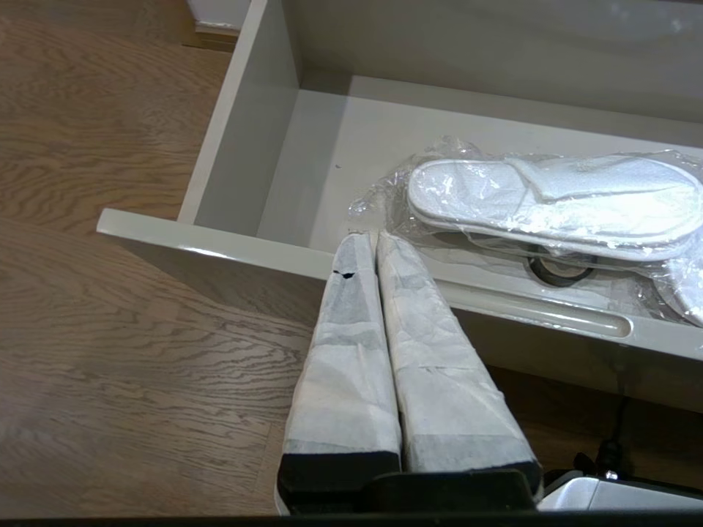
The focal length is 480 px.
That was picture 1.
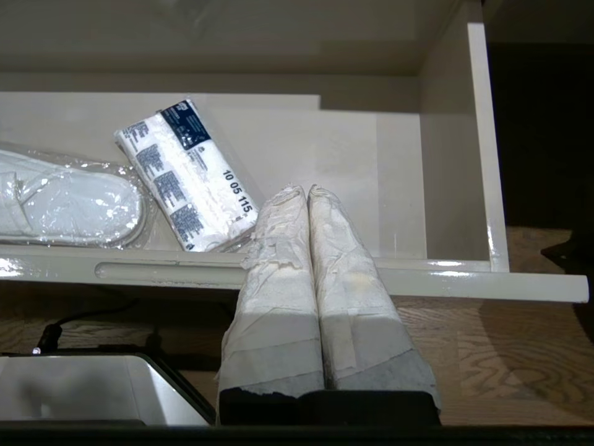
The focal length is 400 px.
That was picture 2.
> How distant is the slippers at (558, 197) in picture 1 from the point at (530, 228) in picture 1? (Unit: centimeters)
3.9 cm
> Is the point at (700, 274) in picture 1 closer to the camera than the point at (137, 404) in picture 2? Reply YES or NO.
YES
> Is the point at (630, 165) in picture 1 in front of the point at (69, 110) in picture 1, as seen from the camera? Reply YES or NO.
YES
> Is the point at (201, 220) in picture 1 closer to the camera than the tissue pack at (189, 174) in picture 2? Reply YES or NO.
YES
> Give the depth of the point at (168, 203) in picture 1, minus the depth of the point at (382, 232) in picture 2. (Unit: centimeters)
49.7 cm
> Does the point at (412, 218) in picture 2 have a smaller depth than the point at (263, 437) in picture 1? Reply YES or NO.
YES
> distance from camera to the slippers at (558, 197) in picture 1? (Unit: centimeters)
46.2 cm
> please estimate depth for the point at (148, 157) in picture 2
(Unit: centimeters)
47.6 cm
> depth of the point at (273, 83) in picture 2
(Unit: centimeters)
55.0 cm
